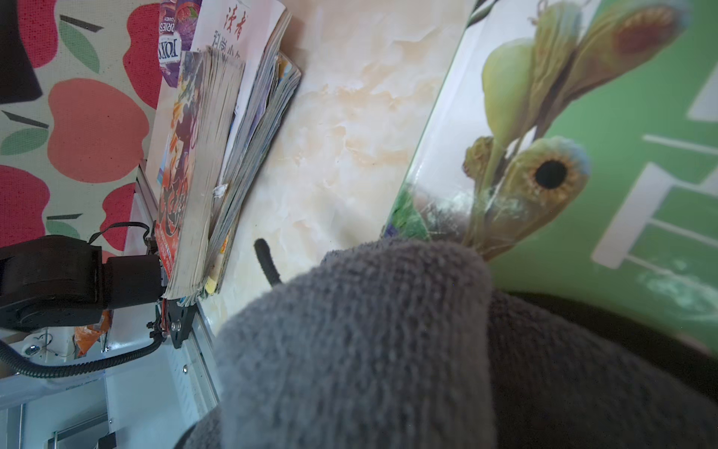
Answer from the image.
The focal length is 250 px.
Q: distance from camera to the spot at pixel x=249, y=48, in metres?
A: approx. 0.204 metres
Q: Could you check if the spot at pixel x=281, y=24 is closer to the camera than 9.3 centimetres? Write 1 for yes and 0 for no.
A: 0
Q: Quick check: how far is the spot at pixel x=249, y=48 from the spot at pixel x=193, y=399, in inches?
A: approx. 13.9 inches
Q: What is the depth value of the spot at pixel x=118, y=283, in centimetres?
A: approx. 30.7 centimetres
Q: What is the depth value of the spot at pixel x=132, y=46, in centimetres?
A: approx. 45.0 centimetres
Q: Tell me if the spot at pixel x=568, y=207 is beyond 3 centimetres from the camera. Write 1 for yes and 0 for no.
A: 1
